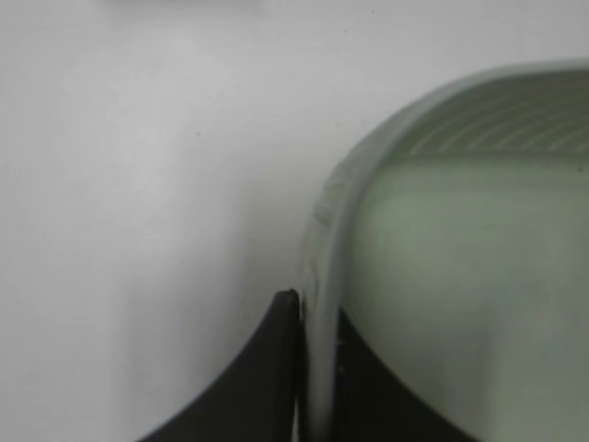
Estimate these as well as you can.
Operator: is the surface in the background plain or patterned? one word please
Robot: plain
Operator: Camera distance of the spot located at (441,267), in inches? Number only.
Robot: 7
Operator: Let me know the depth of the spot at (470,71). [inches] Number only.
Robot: 8
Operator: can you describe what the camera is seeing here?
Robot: it's a blurry close-up of a pale green dish or container with a curved rim, cut off by the right side of the photo. it's over a plain whitish surface, and a dark pointed shape, probably the gripper, comes up from the bottom edge behind and through the rim.
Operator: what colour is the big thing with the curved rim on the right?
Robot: pale greyish green
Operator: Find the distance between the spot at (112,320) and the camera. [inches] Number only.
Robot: 8
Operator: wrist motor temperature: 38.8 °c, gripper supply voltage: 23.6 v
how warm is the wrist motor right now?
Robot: 38.8 °c
